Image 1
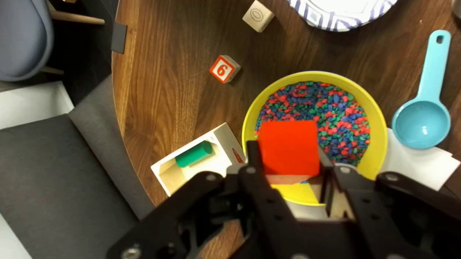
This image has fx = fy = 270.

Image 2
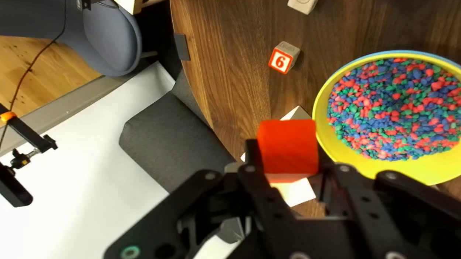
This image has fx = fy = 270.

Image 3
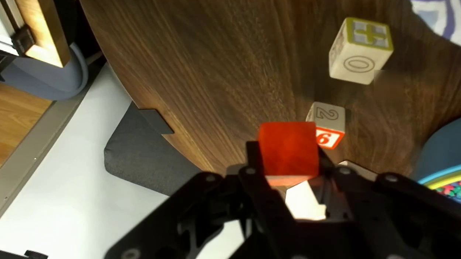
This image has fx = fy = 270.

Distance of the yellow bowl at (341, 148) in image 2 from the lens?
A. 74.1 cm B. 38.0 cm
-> B
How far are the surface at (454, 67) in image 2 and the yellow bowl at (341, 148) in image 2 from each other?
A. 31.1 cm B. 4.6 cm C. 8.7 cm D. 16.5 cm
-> D
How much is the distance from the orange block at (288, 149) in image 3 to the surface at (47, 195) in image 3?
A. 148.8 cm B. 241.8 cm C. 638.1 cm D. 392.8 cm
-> A
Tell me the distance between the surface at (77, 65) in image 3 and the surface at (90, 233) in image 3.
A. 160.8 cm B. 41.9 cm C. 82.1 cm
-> C
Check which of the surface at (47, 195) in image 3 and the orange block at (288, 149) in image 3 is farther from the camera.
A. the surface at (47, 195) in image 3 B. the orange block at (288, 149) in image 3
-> A
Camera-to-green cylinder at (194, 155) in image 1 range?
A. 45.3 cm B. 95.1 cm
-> A
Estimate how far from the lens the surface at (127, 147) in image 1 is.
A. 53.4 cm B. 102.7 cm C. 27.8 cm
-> A
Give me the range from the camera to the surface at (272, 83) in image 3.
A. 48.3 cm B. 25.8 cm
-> B
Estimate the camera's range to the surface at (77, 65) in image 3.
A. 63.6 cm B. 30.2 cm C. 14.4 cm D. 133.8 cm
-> D
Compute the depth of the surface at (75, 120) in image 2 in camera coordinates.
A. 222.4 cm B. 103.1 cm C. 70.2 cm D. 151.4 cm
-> D
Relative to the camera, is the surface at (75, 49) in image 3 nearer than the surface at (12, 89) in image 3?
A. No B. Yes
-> B
